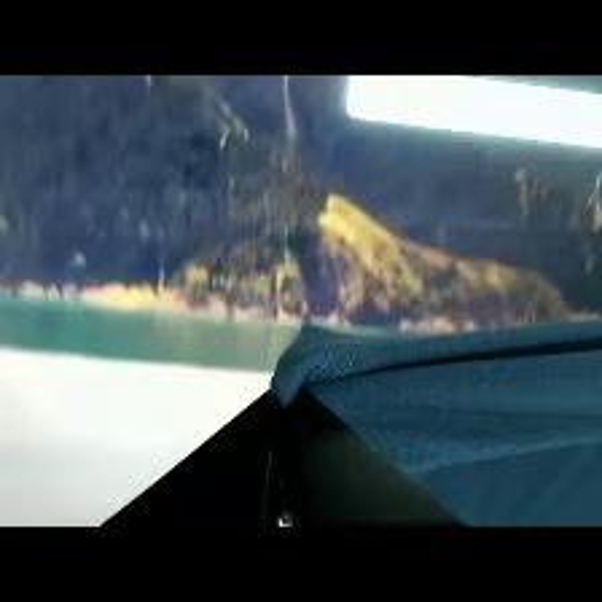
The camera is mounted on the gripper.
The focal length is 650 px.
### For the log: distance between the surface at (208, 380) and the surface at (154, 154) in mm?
116 millimeters

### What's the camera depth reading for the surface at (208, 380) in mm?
336 millimeters

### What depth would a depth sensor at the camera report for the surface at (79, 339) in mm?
326 millimeters

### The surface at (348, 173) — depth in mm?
315 millimeters

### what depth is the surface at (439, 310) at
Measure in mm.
333 millimeters

